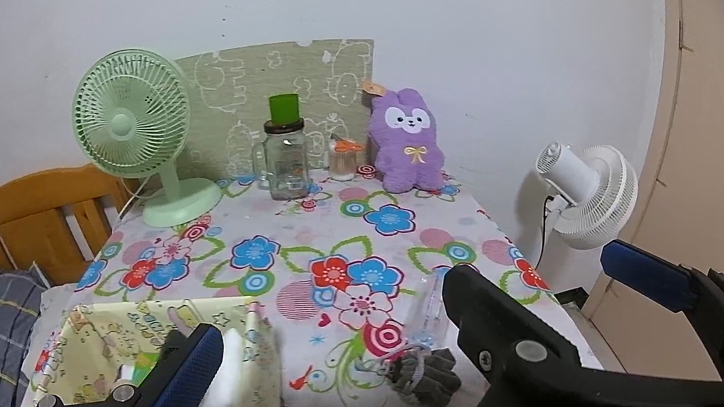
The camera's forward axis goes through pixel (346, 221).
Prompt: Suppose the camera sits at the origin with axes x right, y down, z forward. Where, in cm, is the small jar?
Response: [-1.5, -15.0, 61.4]

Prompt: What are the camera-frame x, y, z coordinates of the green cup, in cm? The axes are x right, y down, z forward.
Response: [-11.3, -21.4, 49.4]

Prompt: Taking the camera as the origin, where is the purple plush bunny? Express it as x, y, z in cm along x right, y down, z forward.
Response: [10.5, -17.6, 56.7]

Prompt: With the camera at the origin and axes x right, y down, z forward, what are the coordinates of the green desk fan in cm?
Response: [-32.0, -16.4, 36.2]

